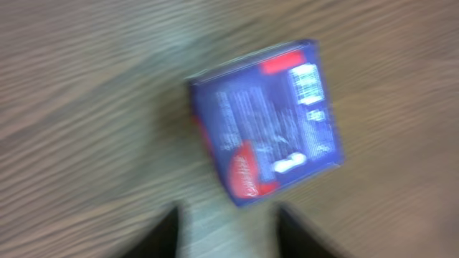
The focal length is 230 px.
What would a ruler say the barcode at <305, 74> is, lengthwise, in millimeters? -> approx. 33 millimeters
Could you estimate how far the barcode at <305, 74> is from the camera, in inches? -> approx. 7.6 inches
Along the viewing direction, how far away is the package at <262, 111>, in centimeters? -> approx. 18.6 centimeters
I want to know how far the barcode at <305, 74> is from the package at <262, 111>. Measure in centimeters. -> approx. 4.8 centimeters
